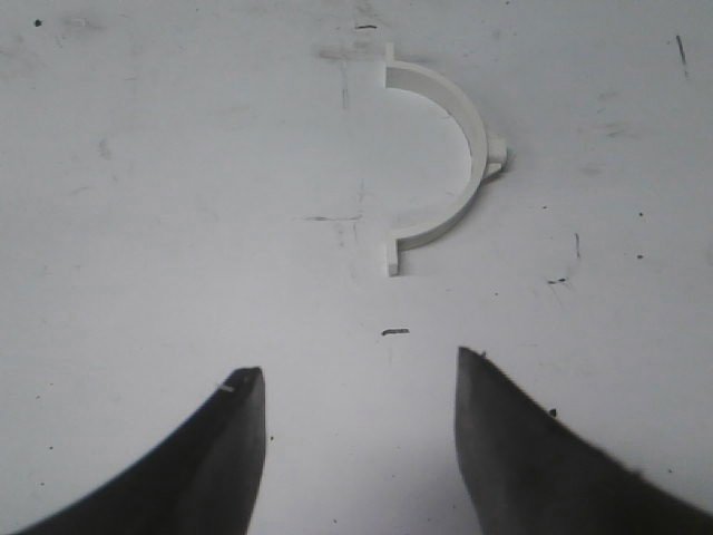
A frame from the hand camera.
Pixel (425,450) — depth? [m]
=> Its depth is about 0.288 m.
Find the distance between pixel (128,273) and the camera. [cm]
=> Close to 32.7 cm.
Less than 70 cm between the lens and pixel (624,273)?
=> Yes
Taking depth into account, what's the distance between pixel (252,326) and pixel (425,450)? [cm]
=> Somewhere around 11.6 cm.
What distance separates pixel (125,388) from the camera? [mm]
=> 304 mm from the camera.
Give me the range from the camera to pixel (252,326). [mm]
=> That's 314 mm.
